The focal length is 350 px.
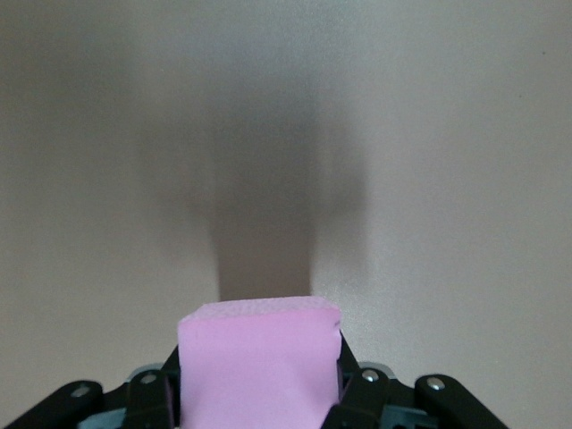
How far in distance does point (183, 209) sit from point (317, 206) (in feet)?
0.290

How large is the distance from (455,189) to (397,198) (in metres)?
0.038

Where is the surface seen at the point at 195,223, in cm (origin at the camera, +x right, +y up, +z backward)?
(-6.1, -0.5, -22.9)

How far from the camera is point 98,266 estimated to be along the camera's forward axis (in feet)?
0.764

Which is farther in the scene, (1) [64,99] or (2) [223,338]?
(1) [64,99]

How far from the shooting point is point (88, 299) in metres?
0.234

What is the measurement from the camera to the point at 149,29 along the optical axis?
224mm

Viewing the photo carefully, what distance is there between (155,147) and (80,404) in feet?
0.541

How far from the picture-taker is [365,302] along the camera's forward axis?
8.95 inches

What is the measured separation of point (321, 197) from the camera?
22.5 centimetres

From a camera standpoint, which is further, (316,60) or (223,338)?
(316,60)

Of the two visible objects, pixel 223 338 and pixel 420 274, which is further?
pixel 420 274

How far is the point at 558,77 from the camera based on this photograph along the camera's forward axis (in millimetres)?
216

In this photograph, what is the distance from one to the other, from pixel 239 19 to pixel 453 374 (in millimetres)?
272

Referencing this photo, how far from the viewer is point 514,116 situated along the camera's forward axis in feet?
0.715

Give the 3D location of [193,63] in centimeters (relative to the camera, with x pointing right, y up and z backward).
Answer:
(-6.2, 9.9, -22.4)

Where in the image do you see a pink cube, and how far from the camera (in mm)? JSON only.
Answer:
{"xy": [260, 362], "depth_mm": 119}

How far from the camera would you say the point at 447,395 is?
10.1 centimetres
